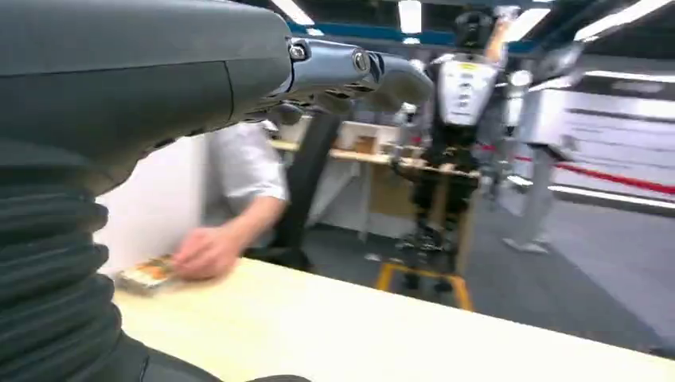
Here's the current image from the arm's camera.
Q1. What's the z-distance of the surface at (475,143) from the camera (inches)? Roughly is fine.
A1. 82in

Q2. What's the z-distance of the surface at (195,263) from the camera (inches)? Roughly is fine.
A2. 20in

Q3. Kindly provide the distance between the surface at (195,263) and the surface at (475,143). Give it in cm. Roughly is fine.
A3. 194cm

